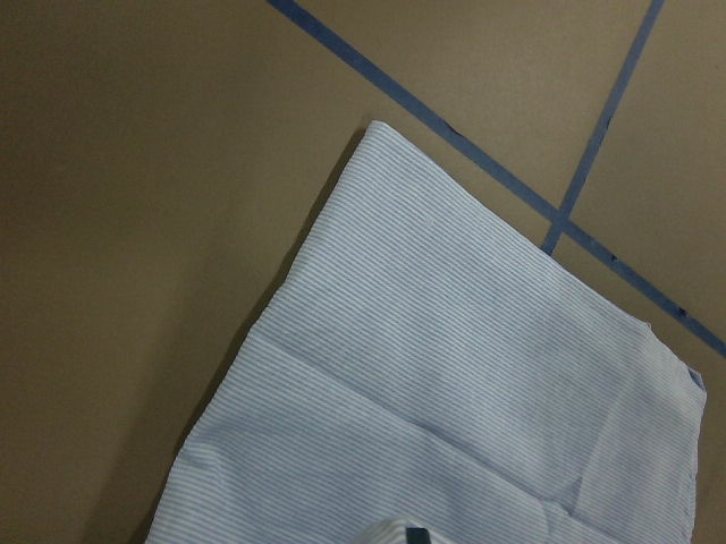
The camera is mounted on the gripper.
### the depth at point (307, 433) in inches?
10.8 in.

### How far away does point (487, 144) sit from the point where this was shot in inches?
13.0 in.

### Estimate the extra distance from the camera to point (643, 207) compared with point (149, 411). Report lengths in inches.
4.7 in.

